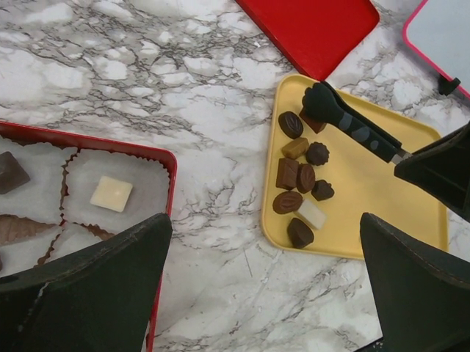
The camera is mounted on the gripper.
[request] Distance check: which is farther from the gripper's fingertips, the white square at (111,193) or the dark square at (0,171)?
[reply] the dark square
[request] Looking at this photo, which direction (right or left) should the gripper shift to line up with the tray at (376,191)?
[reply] right
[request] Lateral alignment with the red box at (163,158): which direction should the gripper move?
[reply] left
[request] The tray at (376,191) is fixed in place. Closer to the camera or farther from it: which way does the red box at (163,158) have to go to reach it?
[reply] farther
